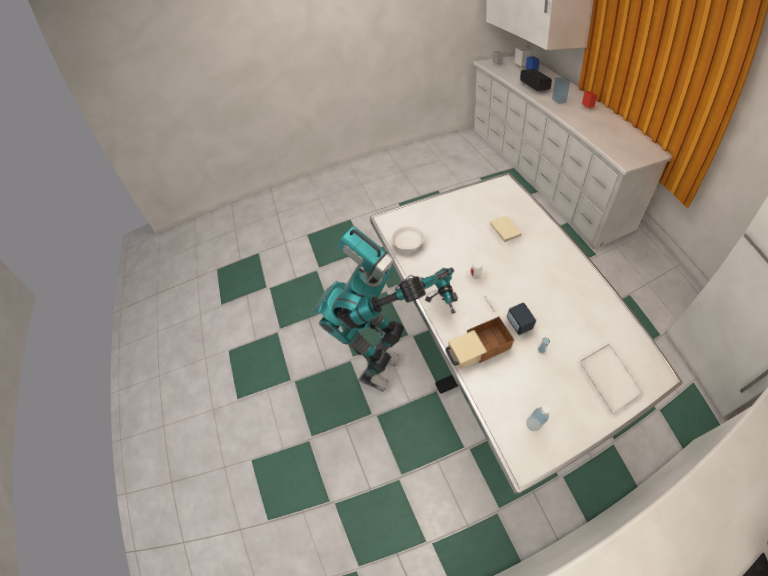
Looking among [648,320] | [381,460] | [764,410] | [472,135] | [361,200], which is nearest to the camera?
[764,410]

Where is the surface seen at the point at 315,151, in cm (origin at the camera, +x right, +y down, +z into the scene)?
(-72.0, -143.4, 388.7)

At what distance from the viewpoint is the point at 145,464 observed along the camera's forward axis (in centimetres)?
231.5

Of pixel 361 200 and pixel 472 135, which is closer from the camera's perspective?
pixel 361 200

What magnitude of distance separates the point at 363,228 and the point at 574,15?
8.912ft

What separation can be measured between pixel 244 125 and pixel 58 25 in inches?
81.32

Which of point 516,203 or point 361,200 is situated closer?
point 516,203

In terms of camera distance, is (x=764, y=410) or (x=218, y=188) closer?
(x=764, y=410)

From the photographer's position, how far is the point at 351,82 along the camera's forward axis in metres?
3.428

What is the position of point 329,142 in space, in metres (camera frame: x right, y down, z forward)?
(-0.571, -1.524, 3.867)

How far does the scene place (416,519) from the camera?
79.63 inches

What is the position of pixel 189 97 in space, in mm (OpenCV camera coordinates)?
(-1741, -1705, 2906)

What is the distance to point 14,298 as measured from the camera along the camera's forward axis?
121.40 inches

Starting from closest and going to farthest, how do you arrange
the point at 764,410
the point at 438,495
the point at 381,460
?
the point at 764,410
the point at 438,495
the point at 381,460

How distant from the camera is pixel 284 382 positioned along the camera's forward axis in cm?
265.3

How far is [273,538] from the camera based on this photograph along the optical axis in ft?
6.579

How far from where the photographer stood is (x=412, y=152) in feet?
13.497

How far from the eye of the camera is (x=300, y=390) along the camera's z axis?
259.9 centimetres

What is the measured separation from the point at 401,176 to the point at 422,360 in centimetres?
204.1

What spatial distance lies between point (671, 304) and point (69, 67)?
5468 millimetres

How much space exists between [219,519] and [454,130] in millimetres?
4479

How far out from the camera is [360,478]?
2.213 m

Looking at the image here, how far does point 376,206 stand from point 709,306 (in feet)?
9.669
